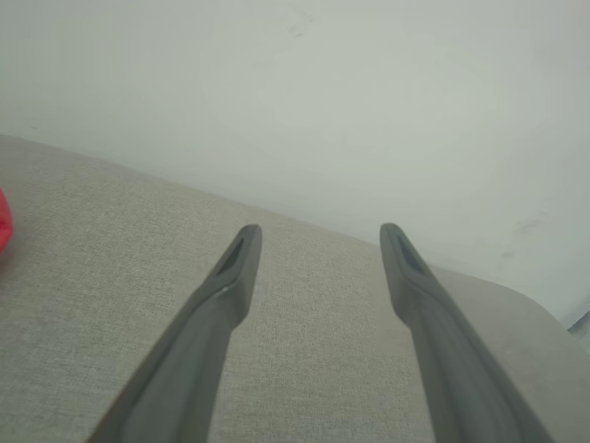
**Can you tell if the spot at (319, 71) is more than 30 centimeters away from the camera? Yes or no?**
yes

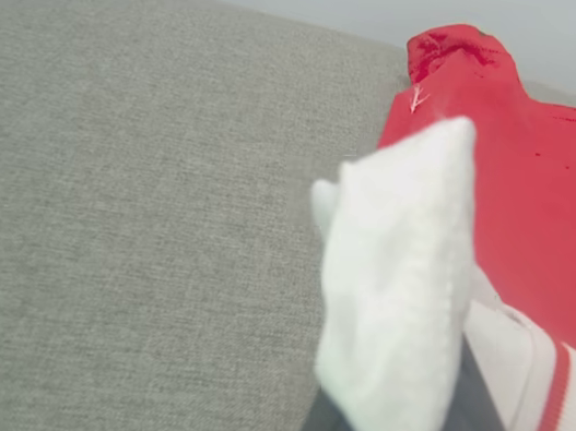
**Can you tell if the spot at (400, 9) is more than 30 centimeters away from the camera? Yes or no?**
yes

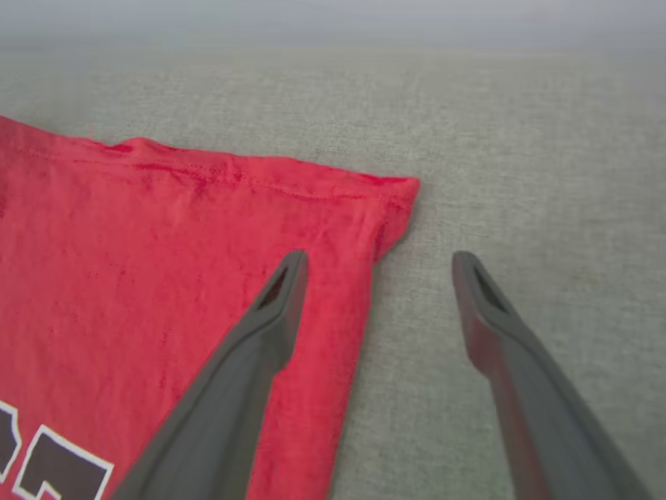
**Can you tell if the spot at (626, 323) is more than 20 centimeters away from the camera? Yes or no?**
no

